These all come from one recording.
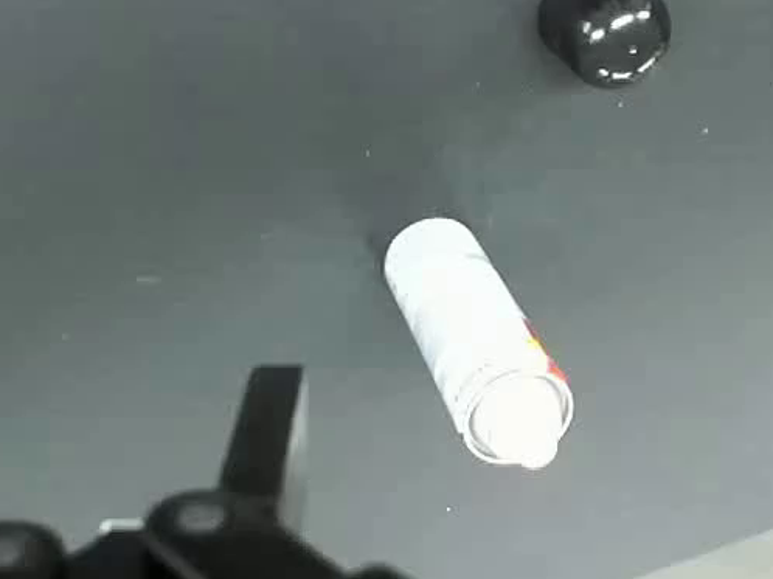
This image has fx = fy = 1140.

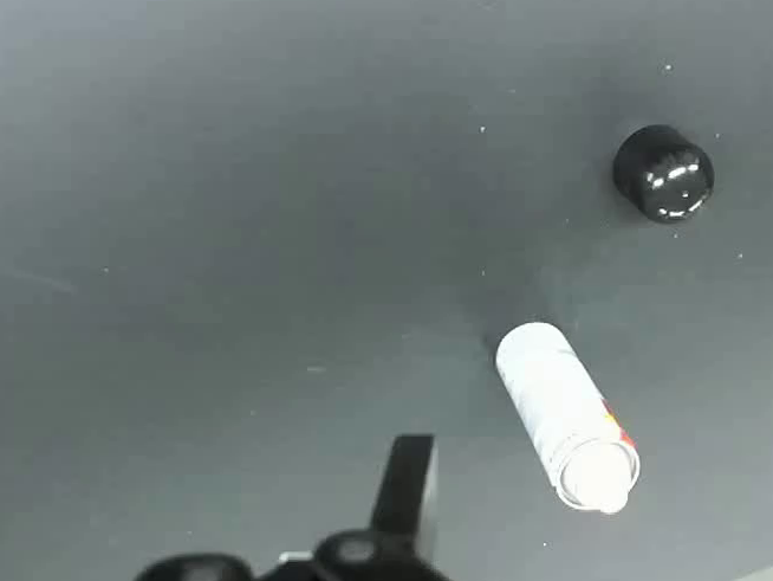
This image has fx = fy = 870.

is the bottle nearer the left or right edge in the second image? Right.
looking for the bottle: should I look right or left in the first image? Right.
